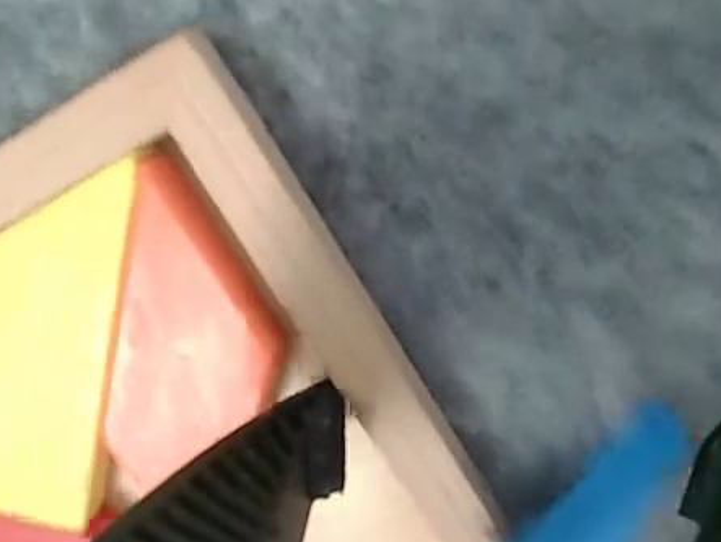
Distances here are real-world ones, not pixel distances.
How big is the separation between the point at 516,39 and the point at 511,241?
29mm

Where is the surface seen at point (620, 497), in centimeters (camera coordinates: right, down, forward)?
(4.1, 3.5, 11.2)

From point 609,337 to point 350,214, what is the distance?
0.150ft

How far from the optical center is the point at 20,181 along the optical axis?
108 mm

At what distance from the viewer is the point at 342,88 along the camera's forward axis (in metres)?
0.107

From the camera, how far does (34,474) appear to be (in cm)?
12.8

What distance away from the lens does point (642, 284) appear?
0.112 metres

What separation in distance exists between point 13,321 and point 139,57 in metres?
0.045

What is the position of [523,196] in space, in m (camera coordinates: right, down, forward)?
(0.024, -0.011, 0.110)

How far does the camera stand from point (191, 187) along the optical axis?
0.113m

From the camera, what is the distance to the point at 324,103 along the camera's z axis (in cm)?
10.8

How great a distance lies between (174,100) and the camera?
0.102 metres

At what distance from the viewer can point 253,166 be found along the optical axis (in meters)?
0.104

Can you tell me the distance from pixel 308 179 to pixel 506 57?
3.4 cm

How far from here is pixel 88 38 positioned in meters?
0.108

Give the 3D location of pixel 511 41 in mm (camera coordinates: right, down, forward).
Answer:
(21, -32, 102)
